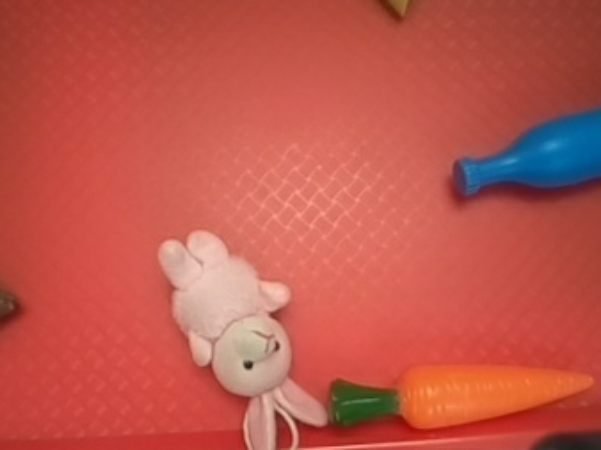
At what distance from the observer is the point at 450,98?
1.026 feet

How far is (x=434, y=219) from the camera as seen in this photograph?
29.9cm

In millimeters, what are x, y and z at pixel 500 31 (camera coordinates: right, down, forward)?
(106, -103, 321)

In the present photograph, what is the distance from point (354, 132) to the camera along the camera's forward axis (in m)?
0.31

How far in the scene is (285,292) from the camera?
26.5cm

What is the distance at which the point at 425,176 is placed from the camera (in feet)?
1.00

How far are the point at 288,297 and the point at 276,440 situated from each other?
0.07 meters

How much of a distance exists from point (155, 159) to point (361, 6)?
0.441 ft

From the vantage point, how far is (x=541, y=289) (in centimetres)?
29.1

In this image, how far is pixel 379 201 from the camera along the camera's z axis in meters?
0.30

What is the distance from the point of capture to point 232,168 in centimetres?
30.5

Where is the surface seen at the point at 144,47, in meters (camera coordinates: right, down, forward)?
(-0.081, -0.092, 0.318)

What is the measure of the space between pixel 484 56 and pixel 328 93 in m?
0.09

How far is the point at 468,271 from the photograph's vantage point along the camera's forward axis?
0.963 feet

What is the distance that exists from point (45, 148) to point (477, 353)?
9.54 inches

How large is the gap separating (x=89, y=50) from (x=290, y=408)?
211 mm

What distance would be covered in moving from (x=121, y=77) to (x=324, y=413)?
0.20m

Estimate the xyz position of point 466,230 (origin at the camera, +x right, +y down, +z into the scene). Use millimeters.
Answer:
(84, 2, 298)
